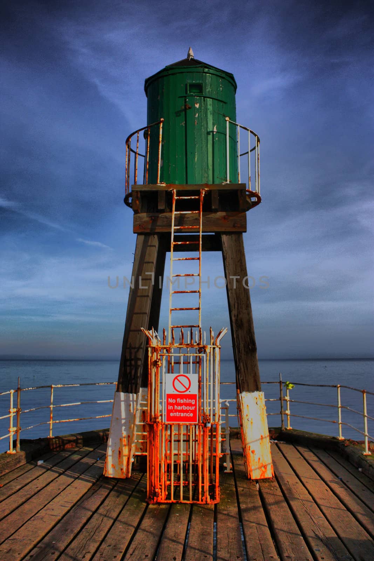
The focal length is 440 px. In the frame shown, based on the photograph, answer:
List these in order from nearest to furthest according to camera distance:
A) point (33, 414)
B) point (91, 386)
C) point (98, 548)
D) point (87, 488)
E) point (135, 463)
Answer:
point (98, 548), point (87, 488), point (135, 463), point (33, 414), point (91, 386)

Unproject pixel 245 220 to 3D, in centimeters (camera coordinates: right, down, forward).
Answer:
(103, -106, 779)

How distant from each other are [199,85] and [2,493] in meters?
7.25

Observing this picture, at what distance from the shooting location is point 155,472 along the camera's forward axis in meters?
5.73

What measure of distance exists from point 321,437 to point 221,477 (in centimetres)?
296

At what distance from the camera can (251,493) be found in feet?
19.9

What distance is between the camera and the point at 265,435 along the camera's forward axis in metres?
6.96

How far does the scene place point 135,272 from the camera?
7.82 metres

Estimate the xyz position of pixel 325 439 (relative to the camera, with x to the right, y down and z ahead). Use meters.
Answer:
(2.72, 3.12, 8.71)

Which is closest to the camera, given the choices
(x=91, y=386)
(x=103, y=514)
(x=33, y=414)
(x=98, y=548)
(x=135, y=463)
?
(x=98, y=548)

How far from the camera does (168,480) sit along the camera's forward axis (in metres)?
6.31

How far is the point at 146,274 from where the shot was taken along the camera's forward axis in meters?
7.78

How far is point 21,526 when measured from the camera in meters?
4.85

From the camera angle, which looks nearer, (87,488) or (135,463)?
(87,488)

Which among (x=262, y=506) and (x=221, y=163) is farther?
(x=221, y=163)

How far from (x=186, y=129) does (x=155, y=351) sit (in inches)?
165

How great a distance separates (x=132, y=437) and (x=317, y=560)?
3.66 m

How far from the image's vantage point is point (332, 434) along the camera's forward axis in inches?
781

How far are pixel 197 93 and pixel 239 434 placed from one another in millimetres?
6948

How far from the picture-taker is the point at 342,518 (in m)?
5.09

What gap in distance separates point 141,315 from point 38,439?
10.9 ft

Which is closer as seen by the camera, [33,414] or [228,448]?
[228,448]

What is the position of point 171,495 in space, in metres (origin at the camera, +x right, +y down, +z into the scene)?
(-0.20, 2.73, 5.61)
